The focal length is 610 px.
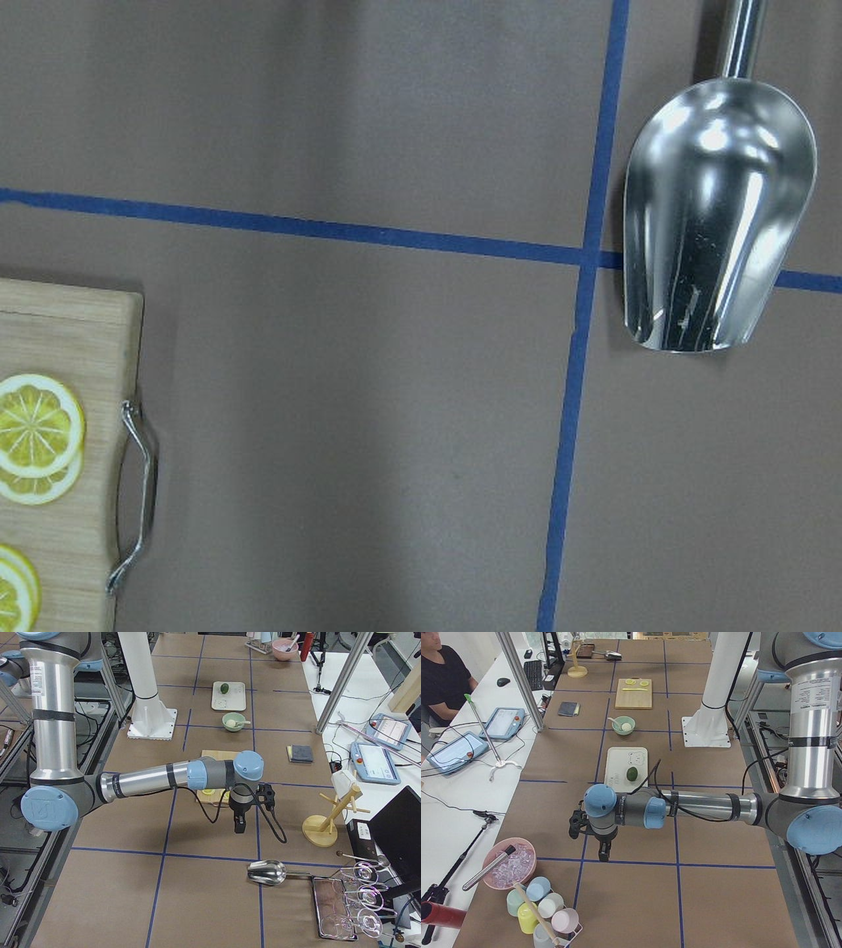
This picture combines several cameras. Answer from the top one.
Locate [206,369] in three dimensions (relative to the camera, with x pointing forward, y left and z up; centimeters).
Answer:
(35.9, 12.8, -3.3)

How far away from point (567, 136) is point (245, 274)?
203 mm

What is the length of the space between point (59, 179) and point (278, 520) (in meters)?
0.24

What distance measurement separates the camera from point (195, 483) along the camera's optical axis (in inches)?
14.24

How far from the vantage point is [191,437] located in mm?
361

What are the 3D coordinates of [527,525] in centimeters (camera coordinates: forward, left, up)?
(35.8, -6.2, -12.4)

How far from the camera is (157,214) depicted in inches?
14.05

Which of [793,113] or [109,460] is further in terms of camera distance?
[109,460]

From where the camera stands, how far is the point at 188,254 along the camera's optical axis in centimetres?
35.7

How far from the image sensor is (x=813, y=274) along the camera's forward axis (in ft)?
1.13

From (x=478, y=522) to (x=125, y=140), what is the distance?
1.000 feet

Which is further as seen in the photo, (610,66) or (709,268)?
(610,66)

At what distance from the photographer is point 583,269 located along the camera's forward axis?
0.35 meters

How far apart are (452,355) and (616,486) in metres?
0.12

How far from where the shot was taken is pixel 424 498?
14.14 inches

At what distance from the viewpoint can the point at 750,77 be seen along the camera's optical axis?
308mm

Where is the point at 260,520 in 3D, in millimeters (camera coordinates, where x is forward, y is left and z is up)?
(362, 96, -123)

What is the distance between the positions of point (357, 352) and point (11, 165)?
233mm

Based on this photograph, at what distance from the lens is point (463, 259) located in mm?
354

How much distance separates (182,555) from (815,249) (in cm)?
40.9

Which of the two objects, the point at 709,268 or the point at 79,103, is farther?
the point at 79,103
